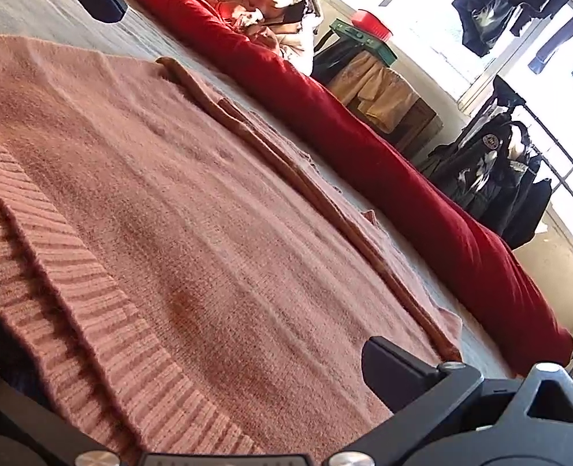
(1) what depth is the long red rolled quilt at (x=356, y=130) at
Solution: ~82.5 centimeters.
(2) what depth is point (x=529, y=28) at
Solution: ~204.6 centimeters.
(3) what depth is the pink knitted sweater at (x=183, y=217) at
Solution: ~23.5 centimeters.
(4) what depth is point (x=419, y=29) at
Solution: ~231.7 centimeters.
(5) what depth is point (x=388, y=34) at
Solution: ~186.3 centimeters.
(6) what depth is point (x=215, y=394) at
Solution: ~16.6 centimeters.
